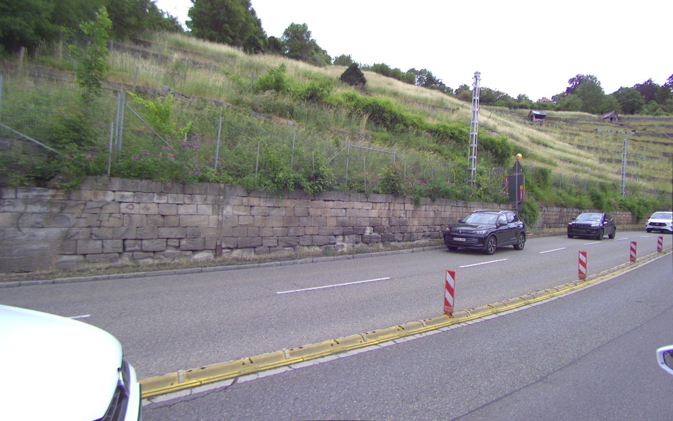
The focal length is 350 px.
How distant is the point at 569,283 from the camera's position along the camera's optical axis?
7.70m

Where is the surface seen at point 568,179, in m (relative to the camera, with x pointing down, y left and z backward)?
(-3.10, -22.06, -33.17)

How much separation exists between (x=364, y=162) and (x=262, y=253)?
22.6 feet

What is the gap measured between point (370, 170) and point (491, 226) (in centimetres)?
532

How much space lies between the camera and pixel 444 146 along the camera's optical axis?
2466cm

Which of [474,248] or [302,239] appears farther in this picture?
[474,248]

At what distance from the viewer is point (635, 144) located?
238ft

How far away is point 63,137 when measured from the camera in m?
8.53

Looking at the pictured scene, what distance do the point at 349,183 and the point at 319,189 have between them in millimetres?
1390

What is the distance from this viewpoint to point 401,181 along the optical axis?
46.3 ft

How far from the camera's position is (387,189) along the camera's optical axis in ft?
44.5

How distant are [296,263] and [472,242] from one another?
7.58 metres

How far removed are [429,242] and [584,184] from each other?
26.3m

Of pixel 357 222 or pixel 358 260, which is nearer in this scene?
pixel 358 260

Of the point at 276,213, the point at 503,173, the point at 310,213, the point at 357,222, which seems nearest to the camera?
the point at 276,213

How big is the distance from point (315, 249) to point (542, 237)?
15032mm

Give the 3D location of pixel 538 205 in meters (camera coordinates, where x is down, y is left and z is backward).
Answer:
(-0.50, -14.11, -24.42)

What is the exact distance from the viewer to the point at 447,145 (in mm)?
24629

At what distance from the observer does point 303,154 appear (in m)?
12.0

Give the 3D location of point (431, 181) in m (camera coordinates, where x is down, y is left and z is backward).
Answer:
(-1.38, -4.14, -15.51)

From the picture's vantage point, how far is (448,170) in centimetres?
1812

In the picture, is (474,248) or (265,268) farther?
(474,248)

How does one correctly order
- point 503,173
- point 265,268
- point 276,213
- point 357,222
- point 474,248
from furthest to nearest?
point 503,173 > point 474,248 > point 357,222 > point 276,213 > point 265,268
